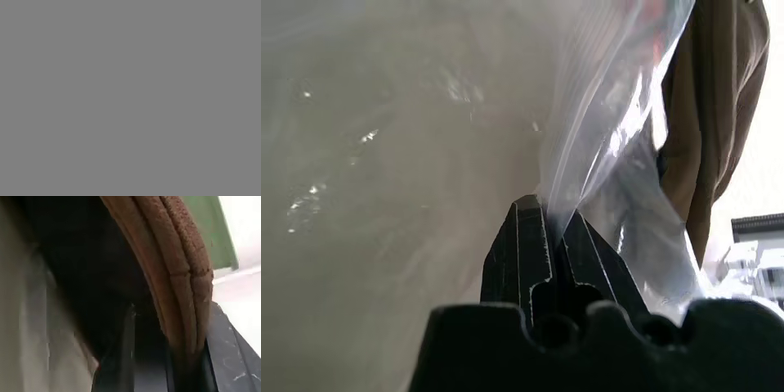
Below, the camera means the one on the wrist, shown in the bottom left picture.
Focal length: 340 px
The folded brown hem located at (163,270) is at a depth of 0.06 m.
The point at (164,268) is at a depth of 0.06 m.
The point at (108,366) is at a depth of 0.07 m.
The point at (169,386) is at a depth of 0.06 m.
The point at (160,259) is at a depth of 0.06 m.
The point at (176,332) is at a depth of 0.07 m.
